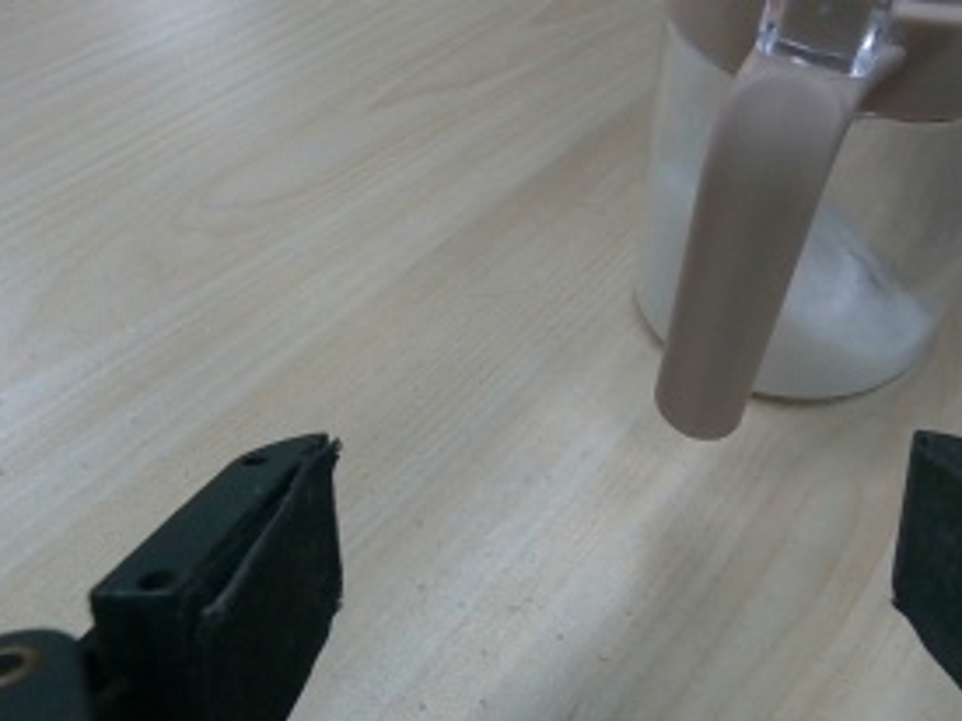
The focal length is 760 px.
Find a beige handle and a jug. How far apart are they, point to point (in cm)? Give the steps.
Beige handle: pixel (788, 110), depth ≈ 10.7 cm
Jug: pixel (897, 85), depth ≈ 11.8 cm
Offset across the image ≈ 2.2 cm
Depth offset = 11.8 − 10.7 = 1.1 cm
Straight-line distance = √(offset across the image² + depth offset²) = √(2.2² + 1.1²) = 2.5 cm
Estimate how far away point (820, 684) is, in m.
0.147
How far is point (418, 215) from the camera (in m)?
0.232
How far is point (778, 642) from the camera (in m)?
0.152
